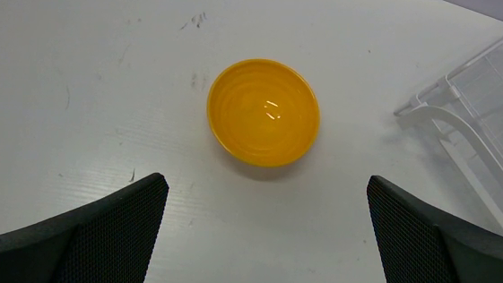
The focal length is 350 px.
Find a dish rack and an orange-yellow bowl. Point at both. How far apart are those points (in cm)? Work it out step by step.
Dish rack: pixel (497, 113), depth ≈ 53.8 cm
Orange-yellow bowl: pixel (264, 115), depth ≈ 41.1 cm
Gap in the image plane ≈ 35.5 cm
Depth gap = 53.8 - 41.1 = 12.7 cm
Straight-line distance = sqrt(gap in the image plane^2 + depth gap^2) = sqrt(35.5^2 + 12.7^2) = 37.7 cm
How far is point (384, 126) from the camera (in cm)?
47.9
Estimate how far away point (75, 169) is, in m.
0.36
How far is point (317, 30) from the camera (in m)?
0.50
